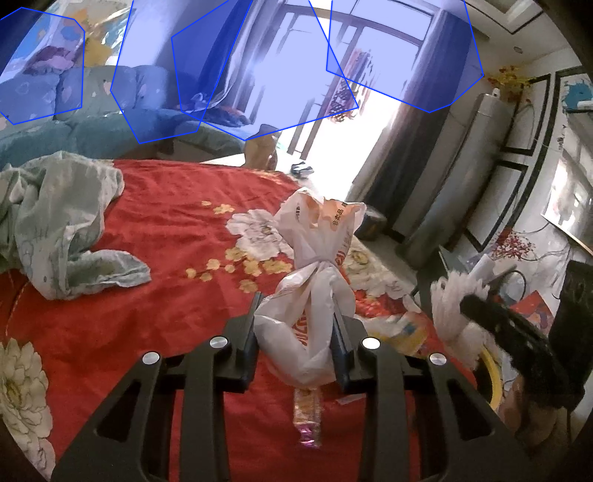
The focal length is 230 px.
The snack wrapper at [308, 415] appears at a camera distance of 0.15 m.
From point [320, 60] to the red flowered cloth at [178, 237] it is 2.63 m.
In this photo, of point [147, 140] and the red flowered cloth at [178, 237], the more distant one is point [147, 140].
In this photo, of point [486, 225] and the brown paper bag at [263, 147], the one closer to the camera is the brown paper bag at [263, 147].
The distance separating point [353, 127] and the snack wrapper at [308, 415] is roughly 3.07 m.
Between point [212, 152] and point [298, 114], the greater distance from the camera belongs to point [298, 114].
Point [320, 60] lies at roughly 1.92 m from the camera.
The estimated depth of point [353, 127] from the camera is 2.64 m.
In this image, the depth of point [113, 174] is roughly 0.30 m.
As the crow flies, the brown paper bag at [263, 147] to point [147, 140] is 1.23 m.
